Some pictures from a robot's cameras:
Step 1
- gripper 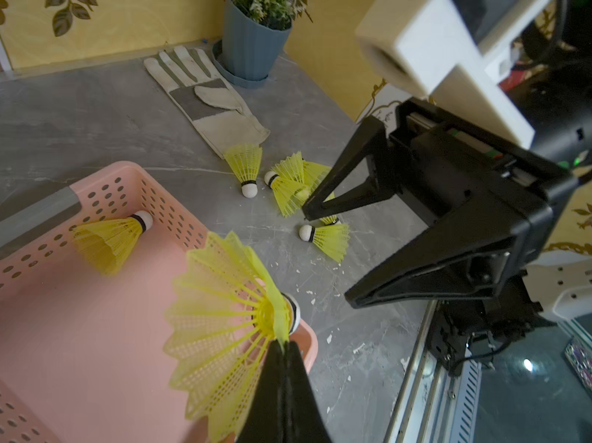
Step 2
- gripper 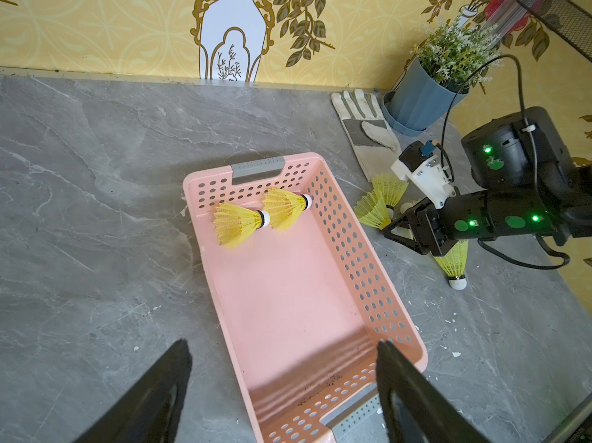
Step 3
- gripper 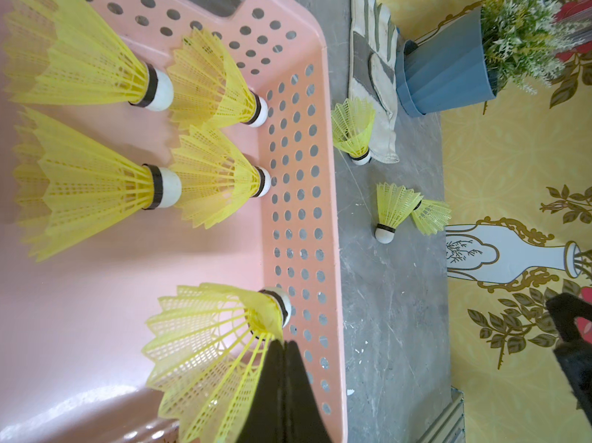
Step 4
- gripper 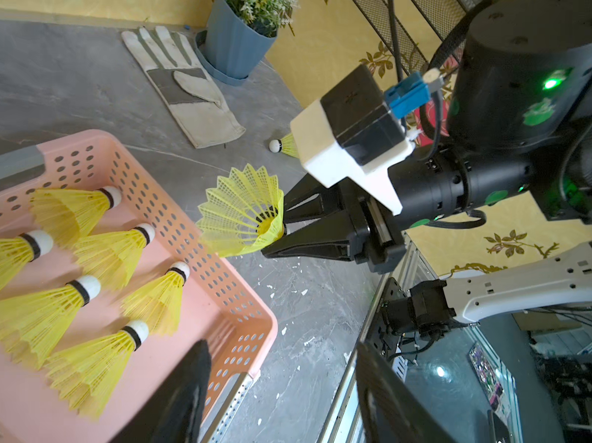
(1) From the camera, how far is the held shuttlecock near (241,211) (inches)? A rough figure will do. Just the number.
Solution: 7
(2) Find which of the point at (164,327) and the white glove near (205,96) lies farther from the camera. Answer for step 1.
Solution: white glove near (205,96)
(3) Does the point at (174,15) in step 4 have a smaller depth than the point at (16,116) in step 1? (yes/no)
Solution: No
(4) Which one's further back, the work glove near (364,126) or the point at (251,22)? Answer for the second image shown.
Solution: work glove near (364,126)
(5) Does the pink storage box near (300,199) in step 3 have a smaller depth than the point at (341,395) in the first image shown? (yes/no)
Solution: Yes
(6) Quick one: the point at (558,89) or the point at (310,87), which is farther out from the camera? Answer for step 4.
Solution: point at (310,87)
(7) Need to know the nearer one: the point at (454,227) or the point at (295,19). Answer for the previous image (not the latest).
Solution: point at (295,19)
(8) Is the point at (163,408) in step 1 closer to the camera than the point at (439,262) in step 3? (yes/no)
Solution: Yes
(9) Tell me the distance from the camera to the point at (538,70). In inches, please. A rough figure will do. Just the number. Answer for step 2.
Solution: 25
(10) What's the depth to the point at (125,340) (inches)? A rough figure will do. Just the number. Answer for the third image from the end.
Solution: 11
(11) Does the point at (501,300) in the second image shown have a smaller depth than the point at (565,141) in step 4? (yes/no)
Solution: No
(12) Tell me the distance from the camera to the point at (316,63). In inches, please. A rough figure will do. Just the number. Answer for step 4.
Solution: 28
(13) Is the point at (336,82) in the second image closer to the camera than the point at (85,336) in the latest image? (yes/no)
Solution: No
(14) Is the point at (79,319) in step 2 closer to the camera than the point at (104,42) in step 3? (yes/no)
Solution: No
